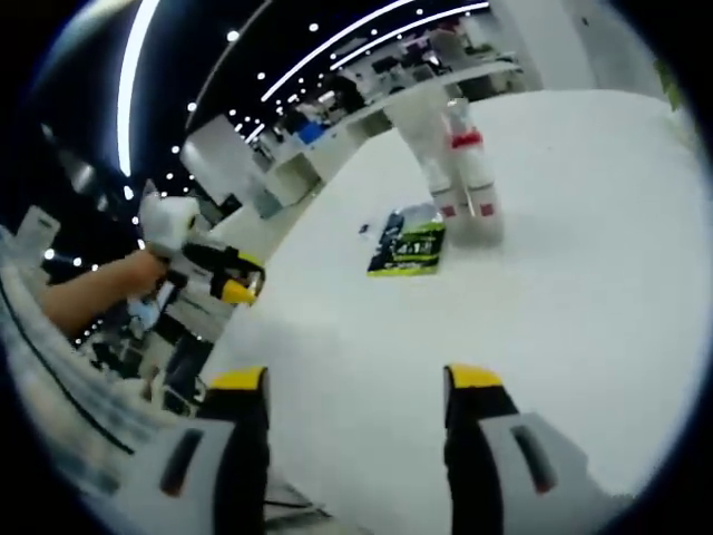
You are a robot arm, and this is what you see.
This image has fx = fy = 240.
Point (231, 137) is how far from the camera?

3694 mm

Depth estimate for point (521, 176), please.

300 mm

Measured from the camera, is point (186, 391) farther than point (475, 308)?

Yes

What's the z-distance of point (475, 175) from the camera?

210 mm

